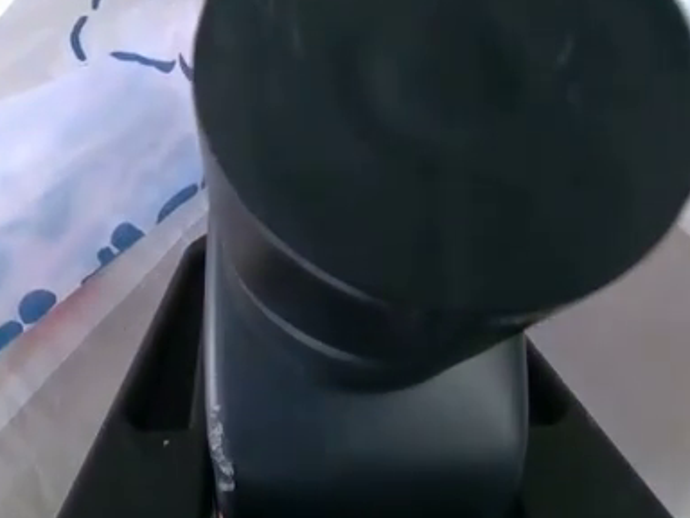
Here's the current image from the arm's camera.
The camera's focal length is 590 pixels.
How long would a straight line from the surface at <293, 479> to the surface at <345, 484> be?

0.6 centimeters

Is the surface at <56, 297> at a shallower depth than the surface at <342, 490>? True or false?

false

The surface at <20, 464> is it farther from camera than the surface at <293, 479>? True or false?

true

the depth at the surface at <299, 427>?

6.8 centimeters

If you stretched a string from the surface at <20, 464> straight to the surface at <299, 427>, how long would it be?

11.1 centimeters

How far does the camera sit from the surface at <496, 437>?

7.2 centimeters

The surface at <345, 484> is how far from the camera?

7.0 centimeters

